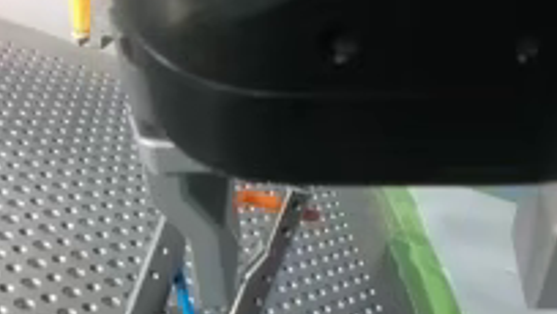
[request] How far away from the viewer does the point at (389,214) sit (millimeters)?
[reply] Roughly 704 millimeters from the viewpoint.
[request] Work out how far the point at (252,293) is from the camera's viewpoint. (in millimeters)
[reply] I'd say 199 millimeters.
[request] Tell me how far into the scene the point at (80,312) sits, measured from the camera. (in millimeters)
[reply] Approximately 410 millimeters.
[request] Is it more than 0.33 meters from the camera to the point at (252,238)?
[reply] yes
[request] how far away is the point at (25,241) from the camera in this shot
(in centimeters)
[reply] I'd estimate 45 centimeters.
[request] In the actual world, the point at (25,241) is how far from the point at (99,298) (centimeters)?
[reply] About 6 centimeters, straight-line.
